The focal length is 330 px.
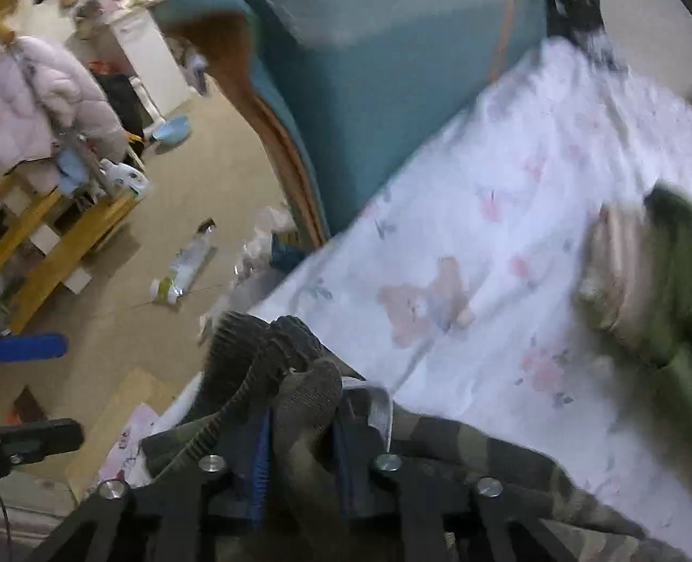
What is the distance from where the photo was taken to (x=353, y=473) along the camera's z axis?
73mm

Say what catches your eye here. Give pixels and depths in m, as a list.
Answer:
- bed (502, 216): 0.233 m

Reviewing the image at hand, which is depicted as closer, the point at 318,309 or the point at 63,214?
the point at 318,309

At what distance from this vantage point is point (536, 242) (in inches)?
8.74

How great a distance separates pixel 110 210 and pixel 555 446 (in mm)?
1324

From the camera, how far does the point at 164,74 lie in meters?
1.55

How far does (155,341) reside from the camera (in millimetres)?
802

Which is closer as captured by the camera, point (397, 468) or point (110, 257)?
point (397, 468)

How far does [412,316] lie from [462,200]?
0.10 metres

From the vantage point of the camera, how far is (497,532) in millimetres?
50

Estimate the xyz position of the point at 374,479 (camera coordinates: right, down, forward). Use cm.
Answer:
(0.9, 4.8, 7.2)

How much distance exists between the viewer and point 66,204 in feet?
3.88

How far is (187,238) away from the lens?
1.02 meters

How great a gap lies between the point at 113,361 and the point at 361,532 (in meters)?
1.02

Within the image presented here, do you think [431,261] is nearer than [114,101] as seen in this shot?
Yes

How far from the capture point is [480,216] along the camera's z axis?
0.23 metres

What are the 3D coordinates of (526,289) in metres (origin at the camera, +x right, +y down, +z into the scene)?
(0.125, 0.002, 0.205)

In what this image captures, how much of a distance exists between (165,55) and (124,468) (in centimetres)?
216.7
